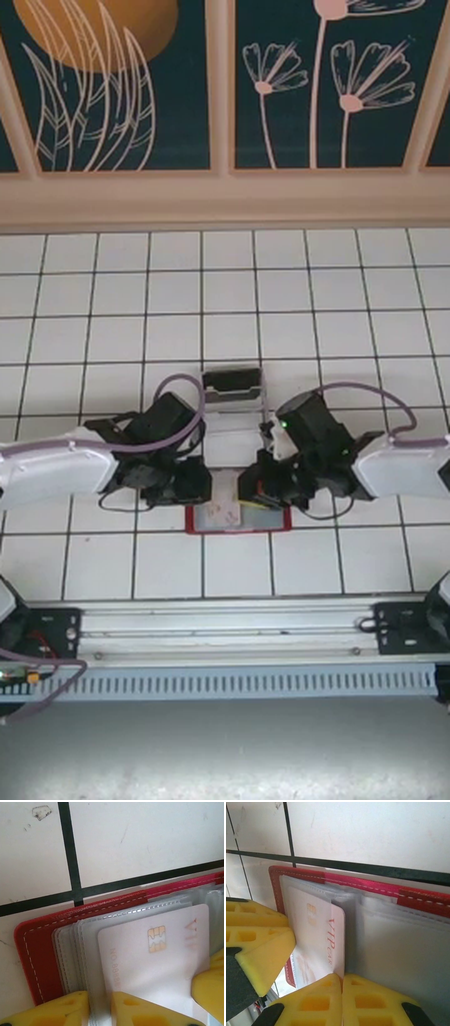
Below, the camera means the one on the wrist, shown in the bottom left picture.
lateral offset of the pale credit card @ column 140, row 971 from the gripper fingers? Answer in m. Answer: Estimate: 0.018 m right.
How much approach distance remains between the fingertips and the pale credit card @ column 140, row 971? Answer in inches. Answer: Around 0.3 in to go.
